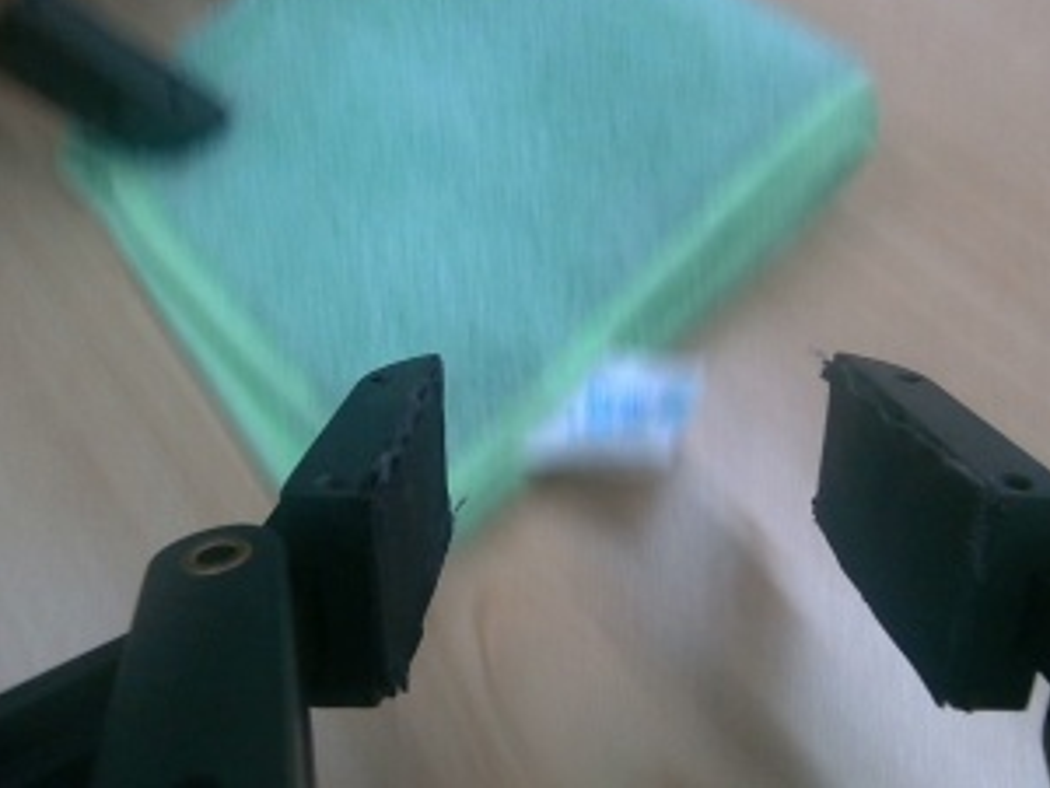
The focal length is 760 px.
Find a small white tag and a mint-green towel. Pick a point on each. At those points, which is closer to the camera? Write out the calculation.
Small white tag: at (617, 425), depth ≈ 13.7 cm
Mint-green towel: at (547, 131), depth ≈ 16.1 cm
Comparison: 13.7 < 16.1
Closer to the camera: small white tag
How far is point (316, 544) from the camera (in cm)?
6.8
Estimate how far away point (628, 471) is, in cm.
13.9
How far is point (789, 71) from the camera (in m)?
0.160
